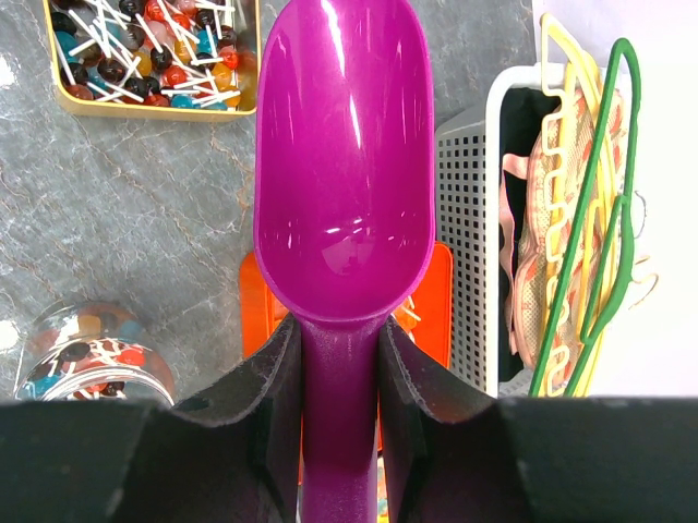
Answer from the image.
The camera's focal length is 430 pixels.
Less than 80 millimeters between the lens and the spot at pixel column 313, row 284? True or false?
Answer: False
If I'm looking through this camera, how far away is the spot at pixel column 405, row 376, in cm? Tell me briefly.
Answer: The distance between the lens and the spot at pixel column 405, row 376 is 8.9 centimeters.
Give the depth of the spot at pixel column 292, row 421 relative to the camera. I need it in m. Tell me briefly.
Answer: The spot at pixel column 292, row 421 is at a depth of 0.097 meters.
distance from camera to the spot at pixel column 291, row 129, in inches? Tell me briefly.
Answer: Measured from the camera, the spot at pixel column 291, row 129 is 5.2 inches away.
